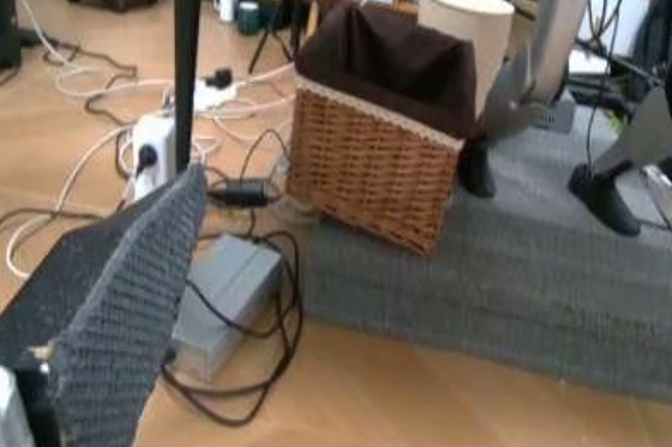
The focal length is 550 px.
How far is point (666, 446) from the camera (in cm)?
90.5
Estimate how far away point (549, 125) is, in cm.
162.1
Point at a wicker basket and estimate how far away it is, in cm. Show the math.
Pixel: (374, 168)
Opposite edges: (292, 137), (446, 198)
Apparent size = √((446 - 292)² + (198 - 137)²) = 166 px
Physical size ≈ 28.8 cm
Distance = focal length × physical size / apparent size = 550 × 28.8 / 166 = 95.4 cm
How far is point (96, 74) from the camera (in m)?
1.747
